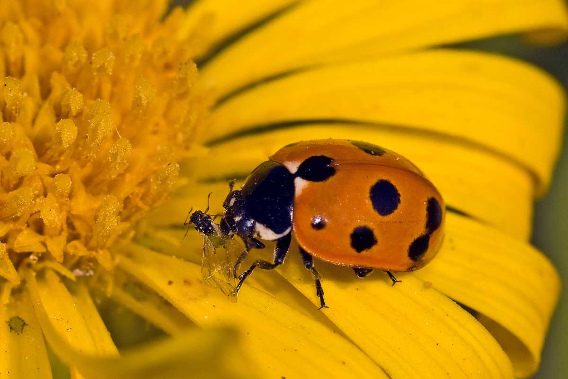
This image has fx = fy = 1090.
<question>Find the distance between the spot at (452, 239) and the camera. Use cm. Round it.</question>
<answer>3 cm.</answer>
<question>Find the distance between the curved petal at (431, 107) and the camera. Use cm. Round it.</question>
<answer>4 cm.</answer>
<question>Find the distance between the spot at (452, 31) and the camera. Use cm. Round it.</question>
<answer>4 cm.</answer>
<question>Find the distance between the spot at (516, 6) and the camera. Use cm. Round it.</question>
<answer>4 cm.</answer>
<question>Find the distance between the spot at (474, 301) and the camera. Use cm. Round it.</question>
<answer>3 cm.</answer>
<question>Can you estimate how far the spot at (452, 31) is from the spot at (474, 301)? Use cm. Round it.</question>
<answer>approx 1 cm</answer>
